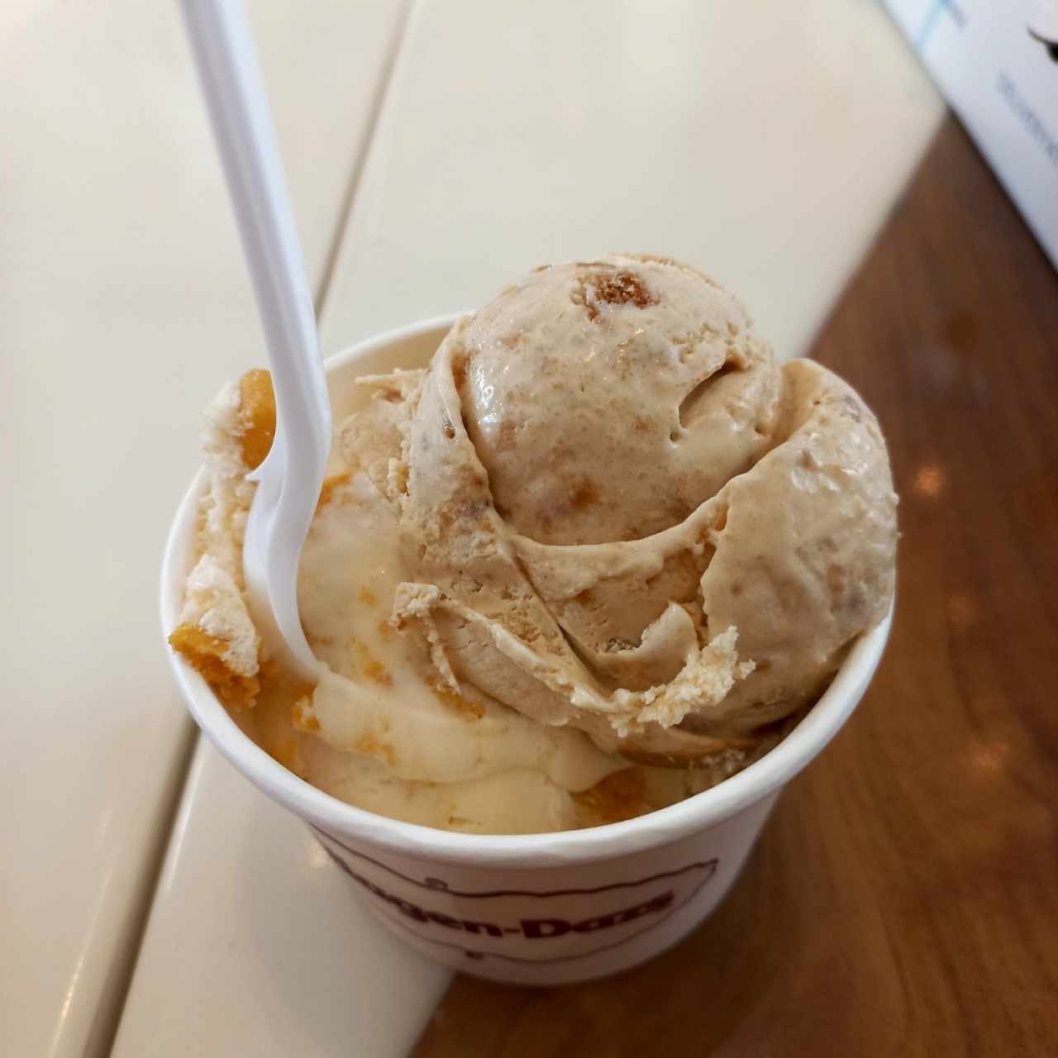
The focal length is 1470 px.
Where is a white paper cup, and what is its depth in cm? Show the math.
Location: (543, 872)
Endpoints: (162, 597), (702, 919)
Apparent span = √((702 − 162)² + (919 − 597)²) = 629 px
Actual span ≈ 7.8 cm
Distance = focal length × actual span / apparent span = 1470 × 7.8 / 629 = 18.2 cm
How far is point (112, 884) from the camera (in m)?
0.21
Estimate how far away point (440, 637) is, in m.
0.19
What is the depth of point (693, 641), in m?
0.18
